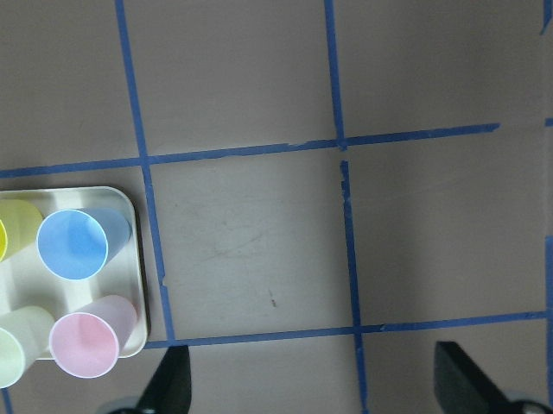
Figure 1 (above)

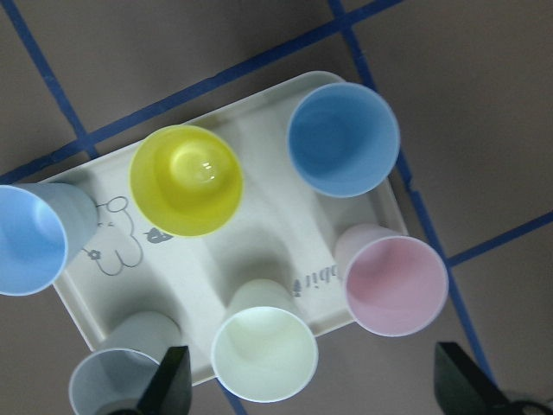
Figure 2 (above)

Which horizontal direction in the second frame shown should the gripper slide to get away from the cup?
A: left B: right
B

